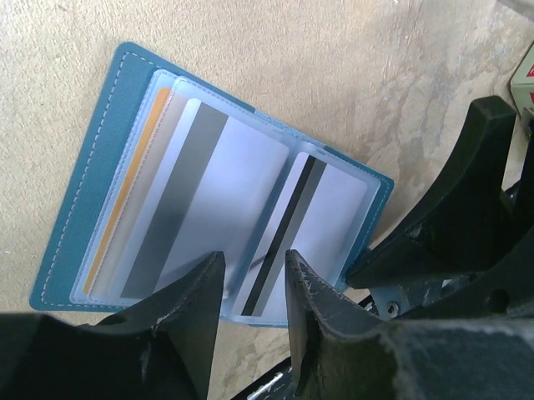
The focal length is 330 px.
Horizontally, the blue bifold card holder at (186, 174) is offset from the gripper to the left.
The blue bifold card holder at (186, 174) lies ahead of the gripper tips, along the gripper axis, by 0.6 inches.
